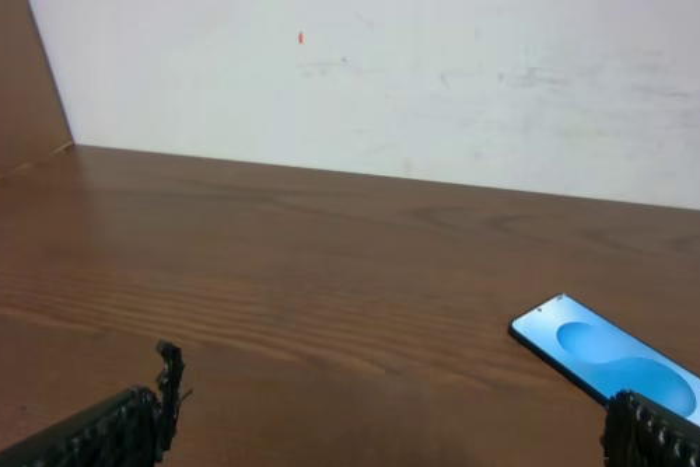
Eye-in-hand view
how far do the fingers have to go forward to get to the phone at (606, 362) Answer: around 19.3 cm
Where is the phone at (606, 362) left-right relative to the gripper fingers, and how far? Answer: 16.1 cm to the right
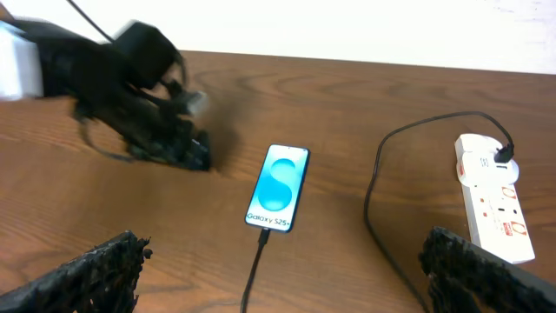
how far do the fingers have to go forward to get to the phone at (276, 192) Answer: around 32.3 cm
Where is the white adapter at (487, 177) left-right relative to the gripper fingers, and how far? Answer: 29.5 cm to the right
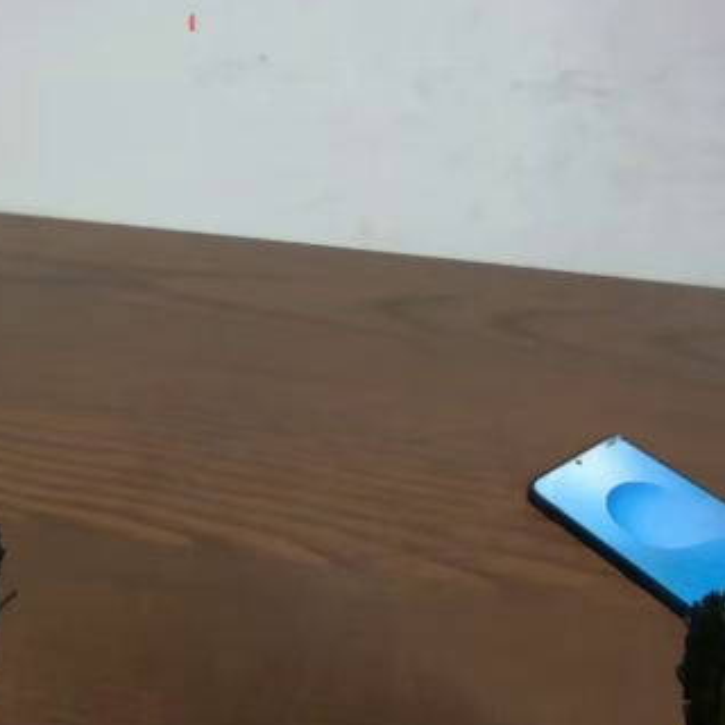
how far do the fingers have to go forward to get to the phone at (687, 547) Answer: around 19.3 cm
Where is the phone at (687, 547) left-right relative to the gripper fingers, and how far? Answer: 16.1 cm to the right
